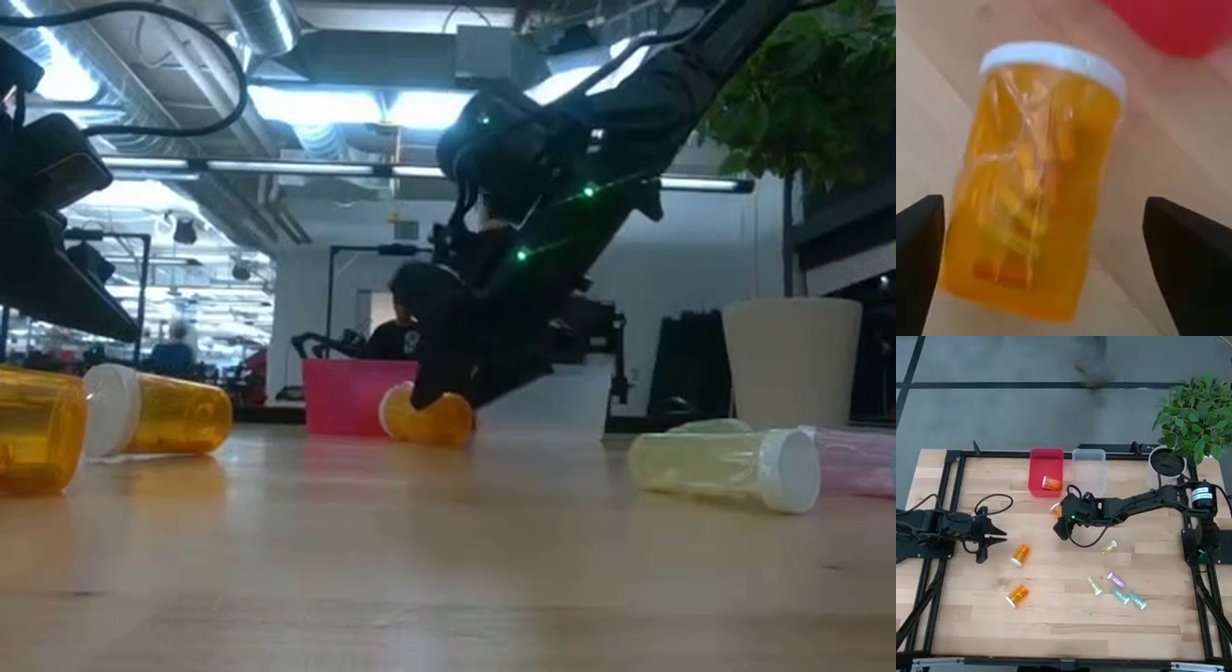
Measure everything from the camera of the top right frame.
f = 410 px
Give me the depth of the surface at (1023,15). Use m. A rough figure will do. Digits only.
0.16

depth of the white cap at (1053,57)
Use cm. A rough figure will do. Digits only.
11

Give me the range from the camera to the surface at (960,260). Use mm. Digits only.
104

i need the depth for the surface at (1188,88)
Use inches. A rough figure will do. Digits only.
6

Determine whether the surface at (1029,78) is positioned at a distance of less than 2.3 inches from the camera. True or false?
False

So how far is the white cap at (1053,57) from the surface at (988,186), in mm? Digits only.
40

